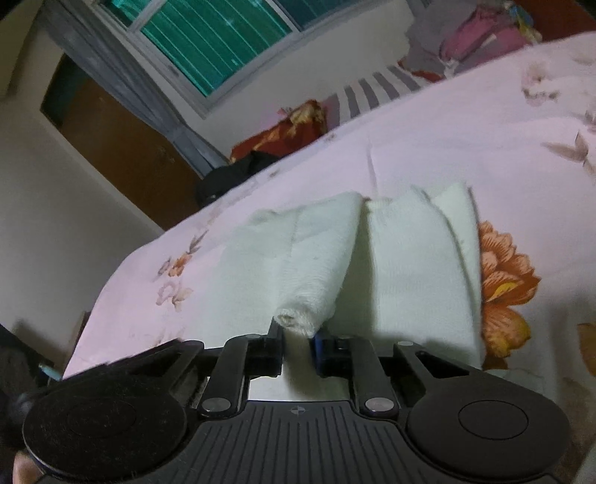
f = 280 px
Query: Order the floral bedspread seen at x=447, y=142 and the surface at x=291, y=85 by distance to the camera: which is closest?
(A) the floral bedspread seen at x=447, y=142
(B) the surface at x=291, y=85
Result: A
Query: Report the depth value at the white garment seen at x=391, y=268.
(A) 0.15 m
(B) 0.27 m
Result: A
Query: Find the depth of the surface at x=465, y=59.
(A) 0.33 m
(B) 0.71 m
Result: B
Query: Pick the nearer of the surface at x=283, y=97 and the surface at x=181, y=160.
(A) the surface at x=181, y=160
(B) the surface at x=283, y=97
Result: B
